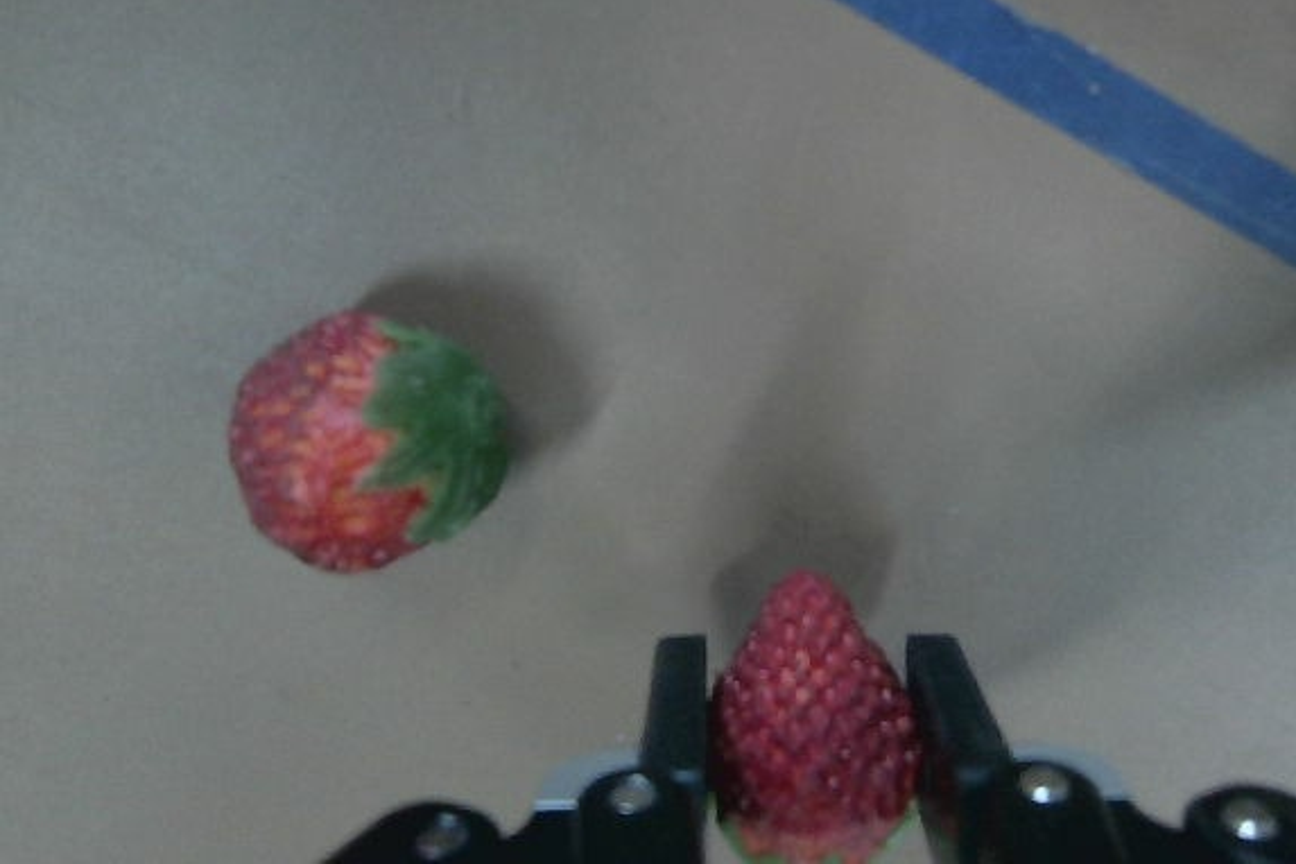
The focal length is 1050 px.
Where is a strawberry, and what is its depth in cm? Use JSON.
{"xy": [369, 451], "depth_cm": 12.1}
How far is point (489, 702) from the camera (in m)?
0.169
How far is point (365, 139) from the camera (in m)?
0.134
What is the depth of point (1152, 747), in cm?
17.1
